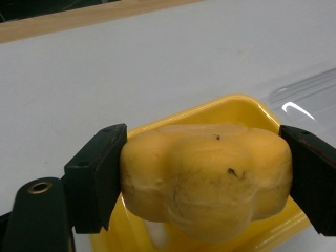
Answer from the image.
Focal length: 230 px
Quick one: depth of pixel (88, 197)?
2.7 in.
From the camera, how far is pixel (284, 180)?
3.0 in.
Quick one: depth of the yellow sponge at pixel (207, 178)?
2.5 in.
The yellow sponge at pixel (207, 178) and pixel (222, 48): distance?
8.7 in.
what is distance between pixel (144, 40) and pixel (301, 237)
9.4 in.
For my depth test, please say which of pixel (295, 235) and pixel (144, 40) is the farther object.
Pixel (144, 40).
